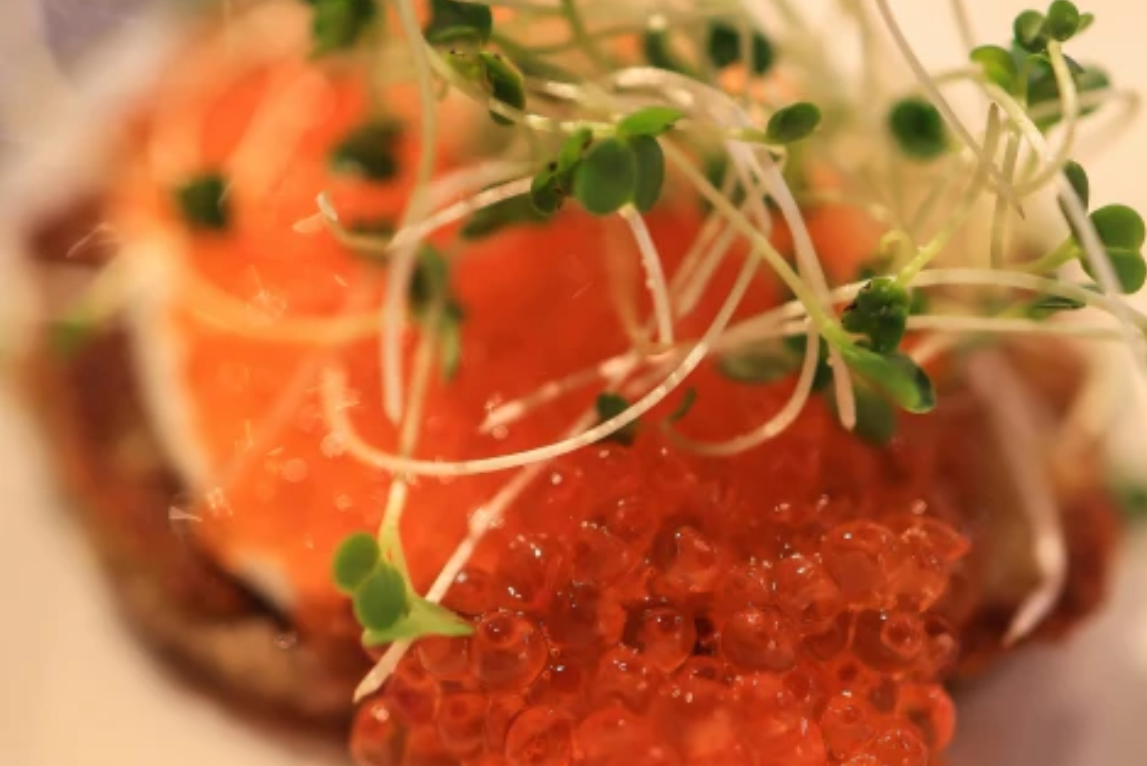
Q: Set the gripper width for the white sprout stem at (549, 449): how wide is it? Measure in mm.
A: Best guess: 1 mm.
Q: What's the camera's distance to the white sprout stem at (549, 449)? Measure in mm.
A: Approximately 131 mm.
Q: Along the viewing direction, how far away is the micro greens garnish at (387, 593)? Measure in mm.
A: The micro greens garnish at (387, 593) sits about 127 mm away.
Q: Between the micro greens garnish at (387, 593) and the orange colored food at (607, 591), what's the distance? Measure in mm.
A: Best guess: 13 mm.
